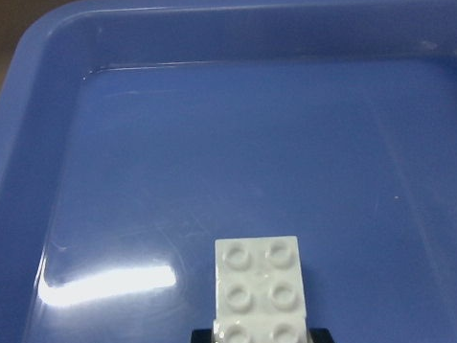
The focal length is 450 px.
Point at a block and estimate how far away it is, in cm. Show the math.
Location: (262, 302)
Edges: (212, 334), (307, 330)
Apparent size = √((307 - 212)² + (334 - 330)²) = 95 px
Physical size ≈ 3.1 cm
Depth = focal length × physical size / apparent size = 450 × 3.1 / 95 = 14.7 cm
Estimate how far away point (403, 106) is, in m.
0.232
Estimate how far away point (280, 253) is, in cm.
17.0
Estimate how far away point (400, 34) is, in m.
0.242
